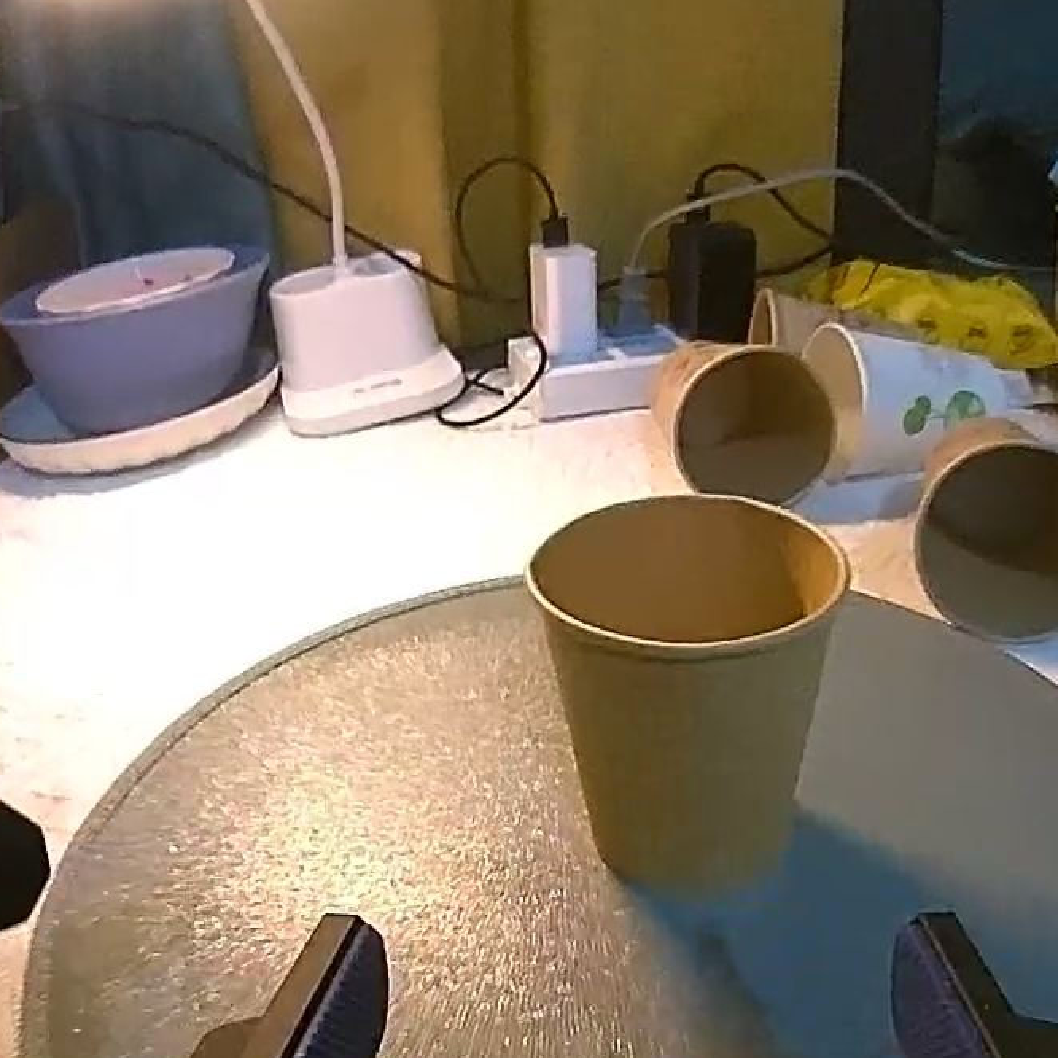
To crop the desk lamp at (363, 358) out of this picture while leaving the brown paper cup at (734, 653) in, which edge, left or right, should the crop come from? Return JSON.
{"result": "left"}
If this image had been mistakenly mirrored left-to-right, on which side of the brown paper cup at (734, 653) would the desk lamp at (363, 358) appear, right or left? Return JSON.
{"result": "right"}
